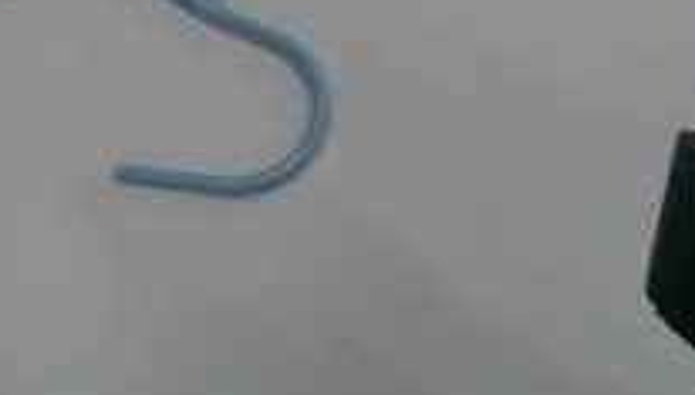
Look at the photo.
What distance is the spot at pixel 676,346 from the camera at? 186 millimetres
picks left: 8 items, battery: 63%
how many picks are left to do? there are 8 items left to pick.
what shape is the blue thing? curved, like a hook
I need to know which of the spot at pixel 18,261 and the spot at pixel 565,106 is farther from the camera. The spot at pixel 565,106
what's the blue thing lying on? it's lying on a plain grey surface.
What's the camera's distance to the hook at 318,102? 198 millimetres
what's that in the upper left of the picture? it looks like the hook end of a hanger.
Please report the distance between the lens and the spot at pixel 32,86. 193 millimetres
